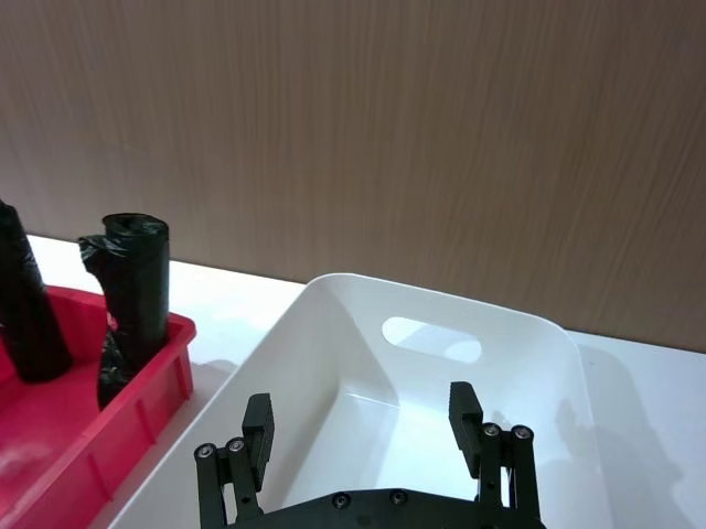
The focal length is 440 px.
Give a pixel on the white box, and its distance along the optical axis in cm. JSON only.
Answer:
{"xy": [332, 332], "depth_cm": 36.0}

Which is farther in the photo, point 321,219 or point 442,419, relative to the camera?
point 321,219

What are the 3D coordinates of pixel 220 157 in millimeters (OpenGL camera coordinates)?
(-145, 120, -482)

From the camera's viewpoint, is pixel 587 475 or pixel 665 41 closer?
pixel 587 475

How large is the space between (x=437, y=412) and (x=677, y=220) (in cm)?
28.8

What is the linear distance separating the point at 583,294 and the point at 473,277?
115 mm

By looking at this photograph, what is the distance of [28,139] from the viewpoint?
53.0 cm

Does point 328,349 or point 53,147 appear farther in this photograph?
point 53,147

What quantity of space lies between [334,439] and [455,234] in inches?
9.49

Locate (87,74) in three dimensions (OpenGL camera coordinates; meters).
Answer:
(-0.287, 0.208, -0.469)

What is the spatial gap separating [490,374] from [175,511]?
231mm

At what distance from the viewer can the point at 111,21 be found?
43.4 centimetres

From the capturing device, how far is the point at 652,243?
0.418m

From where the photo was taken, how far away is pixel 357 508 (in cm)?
11.0

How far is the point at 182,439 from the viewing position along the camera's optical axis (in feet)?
0.682

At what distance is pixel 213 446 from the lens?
137 mm

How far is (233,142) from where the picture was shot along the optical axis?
1.539 ft

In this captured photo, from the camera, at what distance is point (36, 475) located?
306 mm
